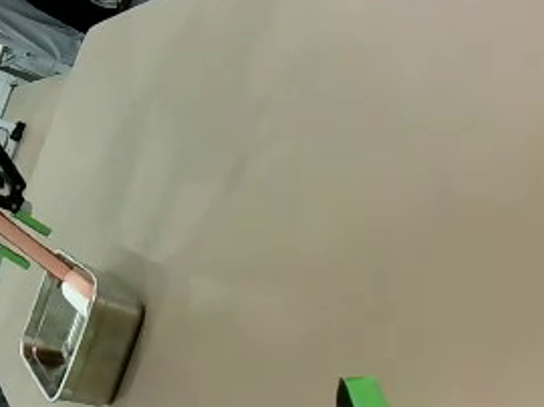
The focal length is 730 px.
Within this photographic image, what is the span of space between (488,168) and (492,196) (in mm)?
18

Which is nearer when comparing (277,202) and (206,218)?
(277,202)

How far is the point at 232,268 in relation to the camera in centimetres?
56.1

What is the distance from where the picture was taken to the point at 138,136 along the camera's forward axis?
84.7cm

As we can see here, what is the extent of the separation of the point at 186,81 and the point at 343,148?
1.067 ft

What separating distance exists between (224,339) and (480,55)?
0.891 ft

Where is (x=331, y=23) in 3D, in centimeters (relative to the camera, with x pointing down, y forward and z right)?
(-14.0, 56.3, 4.9)

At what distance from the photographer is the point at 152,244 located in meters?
0.70

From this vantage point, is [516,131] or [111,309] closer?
[516,131]

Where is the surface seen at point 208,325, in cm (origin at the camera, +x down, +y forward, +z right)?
(9.5, 56.3, -4.8)

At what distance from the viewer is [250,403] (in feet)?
1.57

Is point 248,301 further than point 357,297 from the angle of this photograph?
Yes

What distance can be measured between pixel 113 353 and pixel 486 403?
0.40 meters

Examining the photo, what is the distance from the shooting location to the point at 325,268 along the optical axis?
466mm

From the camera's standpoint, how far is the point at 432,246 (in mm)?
395

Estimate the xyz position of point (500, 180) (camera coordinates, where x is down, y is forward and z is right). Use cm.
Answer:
(-1.2, 36.9, 11.9)

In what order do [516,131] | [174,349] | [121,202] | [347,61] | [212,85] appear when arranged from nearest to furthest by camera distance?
[516,131], [347,61], [174,349], [212,85], [121,202]

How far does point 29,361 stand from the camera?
729 mm

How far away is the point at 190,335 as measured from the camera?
1.908 ft

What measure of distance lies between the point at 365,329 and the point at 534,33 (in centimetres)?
19.1

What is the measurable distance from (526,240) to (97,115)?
0.79 metres

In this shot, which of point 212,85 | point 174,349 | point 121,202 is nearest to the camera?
point 174,349

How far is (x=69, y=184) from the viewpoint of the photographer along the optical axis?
102.7cm
